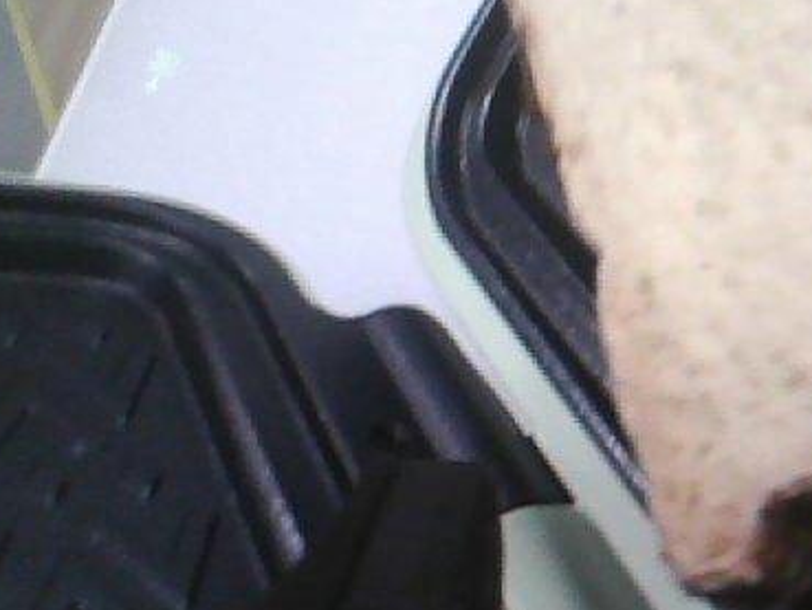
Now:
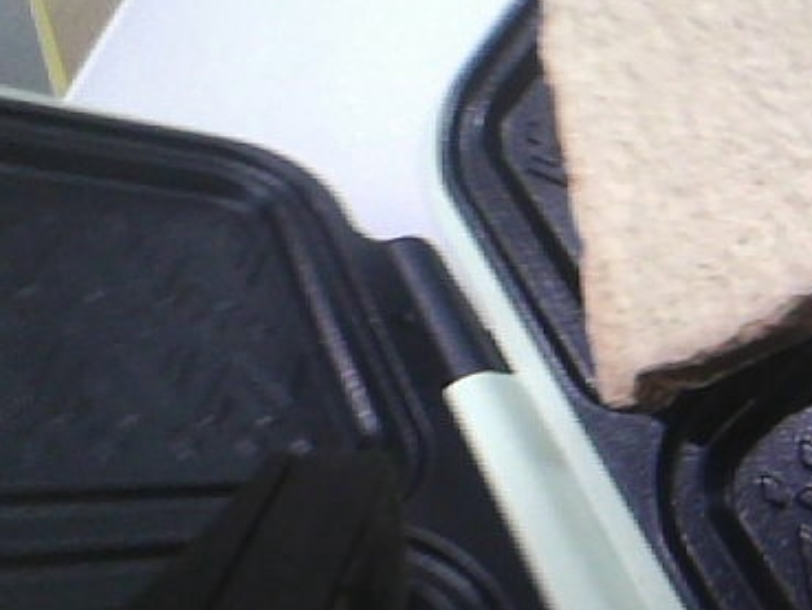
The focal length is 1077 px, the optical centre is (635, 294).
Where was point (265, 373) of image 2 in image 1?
[144, 562]
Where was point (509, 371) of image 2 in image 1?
[568, 499]
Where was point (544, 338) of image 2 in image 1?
[615, 439]
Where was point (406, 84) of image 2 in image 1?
[393, 119]
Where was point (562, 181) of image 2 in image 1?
hidden
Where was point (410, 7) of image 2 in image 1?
[390, 23]
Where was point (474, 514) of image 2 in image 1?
out of view
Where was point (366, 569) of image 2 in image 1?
on the gripper
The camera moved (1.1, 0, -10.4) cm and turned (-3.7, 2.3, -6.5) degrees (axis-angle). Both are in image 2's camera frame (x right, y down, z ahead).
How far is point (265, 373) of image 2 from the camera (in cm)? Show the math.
Same point in image 1: (144, 562)
Lens distortion: small
Without the rotation = (144, 562) rotated by (3.7, -2.3, 6.5) degrees = (74, 434)
Parallax in x = 74 - 265 = -191 px
Pixels from centre = 74 - 635 = -561 px
Depth = (focal length * move right - pixels from centre * move ahead) / parallax = (1077 * 1.1 - (-561) * (-10.4)) / (-191) = (1184.7 - 5834.4) / (-191) = -4649.7 / (-191) = 24.3 cm
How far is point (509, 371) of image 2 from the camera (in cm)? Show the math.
Same point in image 1: (568, 499)
Lens distortion: small
Without the rotation = (568, 499) rotated by (3.7, -2.3, 6.5) degrees = (507, 417)
Parallax in y = 417 - 371 = 46 px
Pixels from centre = 417 - 294 = 123 px
Depth = (focal length * move down - pixels from centre * move ahead) / parallax = (1077 * 0 - 123 * (-10.4)) / 46 = (0 - (-1279.2)) / 46 = 1279.2 / 46 = 27.8 cm
